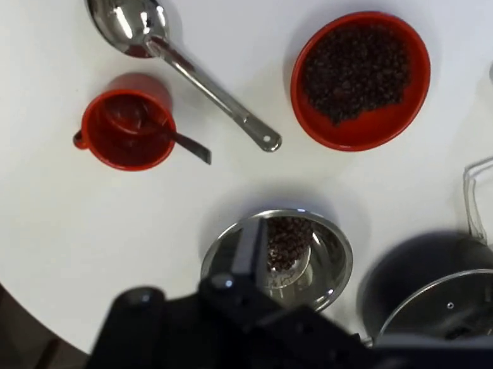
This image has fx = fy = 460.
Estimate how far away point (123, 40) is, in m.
0.489
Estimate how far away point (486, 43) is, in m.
0.573
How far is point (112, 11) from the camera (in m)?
0.476
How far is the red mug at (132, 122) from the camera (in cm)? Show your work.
Real size: about 10.8 cm
Edges: (108, 164), (157, 80)
Size in pixels = sqrt((157 - 108)^2 + (164 - 80)^2) = 97 px
Distance = focal length * real size / size in pixels = 460 * 10.8 / 97 = 51.2 cm
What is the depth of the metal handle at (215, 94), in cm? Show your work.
Real size: about 19.6 cm
Edges: (147, 36), (277, 147)
Size in pixels = sqrt((277 - 147)^2 + (147 - 36)^2) = 171 px
Distance = focal length * real size / size in pixels = 460 * 19.6 / 171 = 52.7 cm
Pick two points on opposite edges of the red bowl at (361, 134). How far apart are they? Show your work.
Real size: about 16.2 cm
Edges: (307, 133), (413, 28)
Size in pixels = sqrt((413 - 307)^2 + (133 - 28)^2) = 149 px
